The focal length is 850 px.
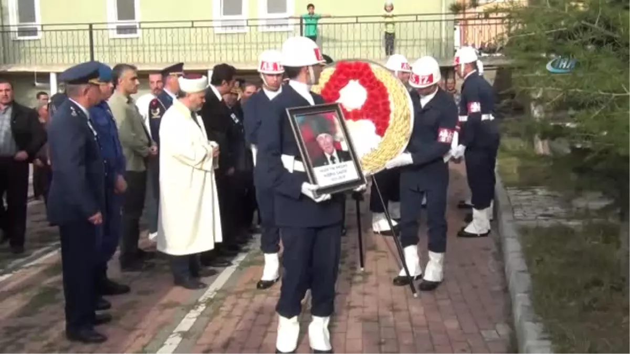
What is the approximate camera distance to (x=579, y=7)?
16.0 ft

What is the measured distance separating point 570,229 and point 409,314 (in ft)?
7.48

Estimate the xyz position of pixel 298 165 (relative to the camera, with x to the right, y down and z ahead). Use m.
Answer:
(-0.11, -0.07, 5.49)

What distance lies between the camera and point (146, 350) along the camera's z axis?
245 inches

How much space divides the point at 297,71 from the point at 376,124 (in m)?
1.66

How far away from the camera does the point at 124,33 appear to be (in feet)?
75.1

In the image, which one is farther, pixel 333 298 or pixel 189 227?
pixel 189 227

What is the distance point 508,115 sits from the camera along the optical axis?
18.1 ft

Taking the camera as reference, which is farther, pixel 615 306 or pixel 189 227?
pixel 189 227

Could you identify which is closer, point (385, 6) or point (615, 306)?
point (615, 306)

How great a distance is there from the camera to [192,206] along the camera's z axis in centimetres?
768

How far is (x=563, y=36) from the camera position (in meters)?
5.01

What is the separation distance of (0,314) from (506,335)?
13.6 ft

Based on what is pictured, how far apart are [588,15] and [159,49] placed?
747 inches

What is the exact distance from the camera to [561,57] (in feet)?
16.4

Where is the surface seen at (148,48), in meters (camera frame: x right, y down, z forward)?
(-4.43, -3.43, 22.75)

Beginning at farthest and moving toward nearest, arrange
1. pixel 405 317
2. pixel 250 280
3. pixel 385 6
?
pixel 385 6 → pixel 250 280 → pixel 405 317

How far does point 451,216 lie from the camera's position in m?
11.5

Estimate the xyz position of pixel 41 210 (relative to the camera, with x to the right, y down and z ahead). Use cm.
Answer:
(-417, 51, 1298)

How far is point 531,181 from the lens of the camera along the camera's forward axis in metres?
5.98

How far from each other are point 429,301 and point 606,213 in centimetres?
210

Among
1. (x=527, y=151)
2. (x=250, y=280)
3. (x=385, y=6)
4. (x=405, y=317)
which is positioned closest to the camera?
(x=527, y=151)

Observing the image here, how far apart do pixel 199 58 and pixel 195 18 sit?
105cm
